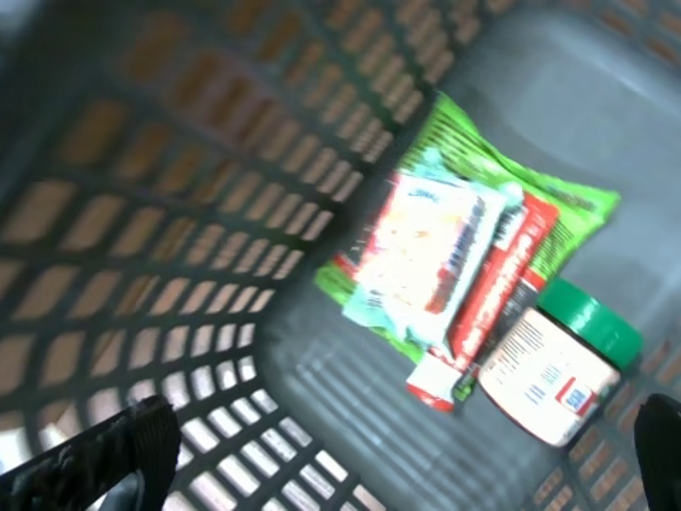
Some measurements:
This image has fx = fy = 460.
The ribbed green lid is approximately 0.022 metres in width.
In the real scene, the ribbed green lid seen at [593, 321] and the green packet seen at [473, 158] are separated by 0.136 metres, point to point.
From where the picture was taken, the green packet is about 0.322 metres away.
